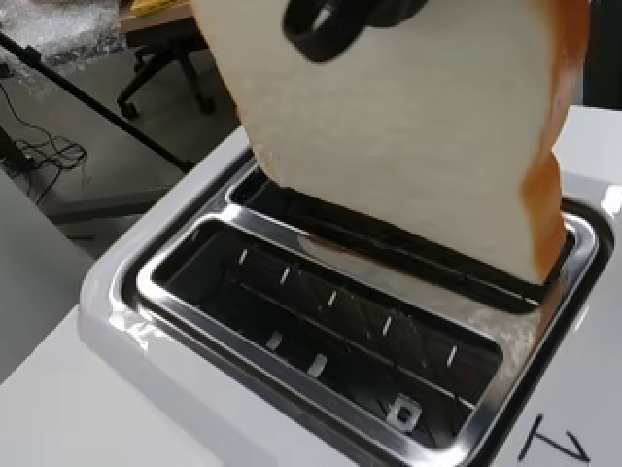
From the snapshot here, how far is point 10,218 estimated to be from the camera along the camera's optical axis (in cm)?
135.7

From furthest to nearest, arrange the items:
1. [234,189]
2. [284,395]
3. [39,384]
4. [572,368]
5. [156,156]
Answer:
[156,156], [39,384], [234,189], [284,395], [572,368]

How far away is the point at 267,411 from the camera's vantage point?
0.181 metres

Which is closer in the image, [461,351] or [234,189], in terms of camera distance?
[461,351]

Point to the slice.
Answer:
(409, 125)

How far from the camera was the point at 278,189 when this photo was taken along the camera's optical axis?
0.275 m

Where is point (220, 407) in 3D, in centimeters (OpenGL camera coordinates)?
(-2.9, -5.5, -18.7)

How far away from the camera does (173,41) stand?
2503 mm

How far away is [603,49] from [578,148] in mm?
767

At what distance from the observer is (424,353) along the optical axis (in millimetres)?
204

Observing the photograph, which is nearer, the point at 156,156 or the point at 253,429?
the point at 253,429

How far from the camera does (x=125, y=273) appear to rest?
24.5cm

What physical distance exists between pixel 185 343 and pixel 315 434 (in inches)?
2.50

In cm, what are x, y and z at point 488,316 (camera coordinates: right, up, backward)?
(5.3, -2.5, -18.0)

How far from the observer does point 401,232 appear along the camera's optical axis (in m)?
0.250

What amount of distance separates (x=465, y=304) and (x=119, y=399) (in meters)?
0.356

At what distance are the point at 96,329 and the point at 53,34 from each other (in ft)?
4.010

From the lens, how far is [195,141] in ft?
7.426
